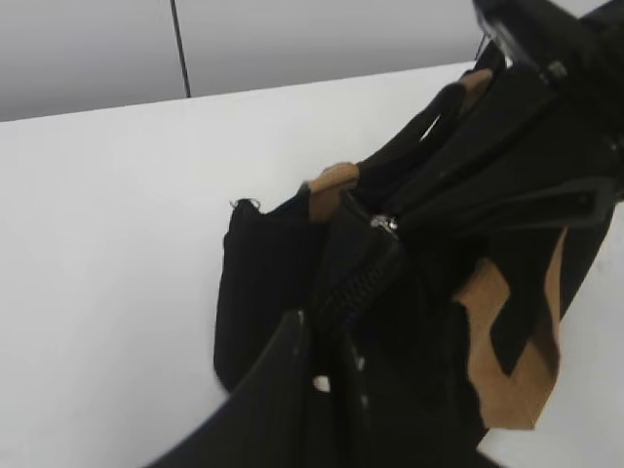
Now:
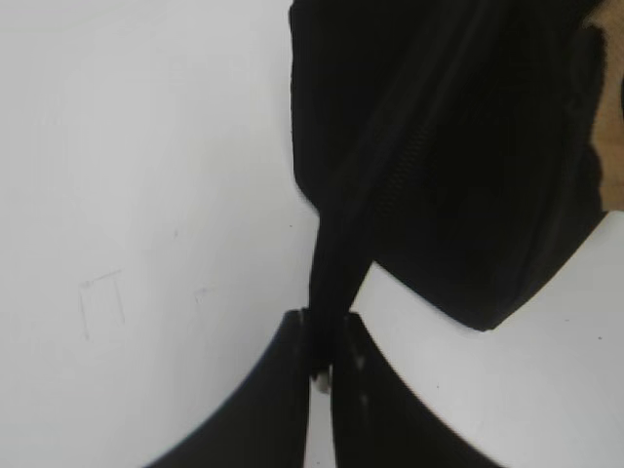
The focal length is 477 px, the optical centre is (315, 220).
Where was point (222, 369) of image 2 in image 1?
out of view
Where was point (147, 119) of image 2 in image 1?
[71, 287]
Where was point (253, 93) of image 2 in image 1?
[181, 273]
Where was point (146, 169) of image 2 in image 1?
[59, 338]
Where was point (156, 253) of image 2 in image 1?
[50, 432]
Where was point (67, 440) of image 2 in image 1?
out of view
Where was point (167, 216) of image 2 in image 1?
[70, 392]
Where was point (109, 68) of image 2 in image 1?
[44, 234]
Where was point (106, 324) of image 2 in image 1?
out of view
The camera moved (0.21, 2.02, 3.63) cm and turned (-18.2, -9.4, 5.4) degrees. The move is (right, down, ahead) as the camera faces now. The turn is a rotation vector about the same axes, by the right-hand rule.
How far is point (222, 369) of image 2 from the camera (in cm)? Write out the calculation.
In image 1: out of view, so can't triangulate
Depth ≈ 30.0 cm
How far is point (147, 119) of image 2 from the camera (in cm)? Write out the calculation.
In image 1: (71, 287)
Lens distortion: small
Without the rotation = (71, 287) rotated by (18.2, 9.4, -5.4) degrees = (163, 152)
Parallax in y = 152 − 119 = 33 px
Pixels from centre = 152 − 220 = -68 px
Depth = (focal length × move down − pixels from centre × move ahead) / parallax = (477 × 2.02 − (-68) × 3.63) / 33 = (963.54 − (-246.84)) / 33 = 1210.38 / 33 = 36.7 cm
